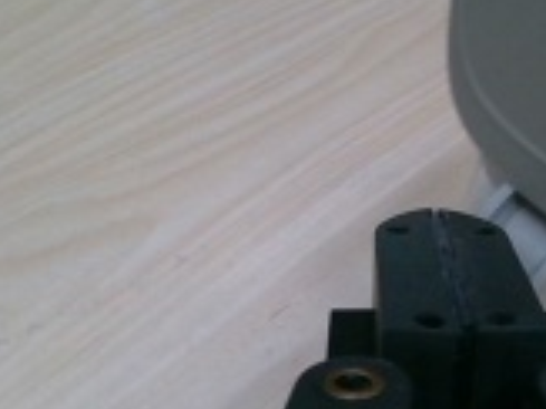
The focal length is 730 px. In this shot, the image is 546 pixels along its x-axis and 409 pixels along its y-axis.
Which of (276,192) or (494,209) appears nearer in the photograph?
(494,209)

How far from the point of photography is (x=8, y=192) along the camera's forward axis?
277mm

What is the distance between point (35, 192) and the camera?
0.910 ft

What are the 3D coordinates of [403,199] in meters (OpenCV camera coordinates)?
(0.051, -0.002, 0.281)

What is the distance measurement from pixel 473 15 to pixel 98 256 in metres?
0.159

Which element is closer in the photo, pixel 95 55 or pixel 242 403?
pixel 242 403

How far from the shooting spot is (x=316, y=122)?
12.12 inches

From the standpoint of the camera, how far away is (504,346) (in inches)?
3.14

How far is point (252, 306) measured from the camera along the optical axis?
24.7 centimetres

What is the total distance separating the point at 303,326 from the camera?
24.3 cm

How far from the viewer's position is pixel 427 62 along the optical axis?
337 mm

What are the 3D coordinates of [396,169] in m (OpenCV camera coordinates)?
(0.050, -0.014, 0.292)

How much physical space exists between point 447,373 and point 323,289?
17.1 centimetres

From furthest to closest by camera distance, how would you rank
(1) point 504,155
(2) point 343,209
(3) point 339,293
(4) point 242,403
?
1. (2) point 343,209
2. (3) point 339,293
3. (4) point 242,403
4. (1) point 504,155

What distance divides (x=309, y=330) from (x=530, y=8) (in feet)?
0.445

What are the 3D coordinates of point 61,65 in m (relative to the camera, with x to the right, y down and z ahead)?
(-0.085, -0.056, 0.323)

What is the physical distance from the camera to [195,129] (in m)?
0.302

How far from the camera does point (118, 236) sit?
26.6cm

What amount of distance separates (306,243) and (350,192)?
0.031m

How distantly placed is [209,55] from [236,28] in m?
0.023

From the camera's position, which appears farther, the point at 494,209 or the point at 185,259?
the point at 185,259

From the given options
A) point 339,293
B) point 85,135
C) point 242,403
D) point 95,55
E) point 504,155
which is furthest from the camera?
point 95,55

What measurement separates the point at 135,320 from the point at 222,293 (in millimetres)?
29
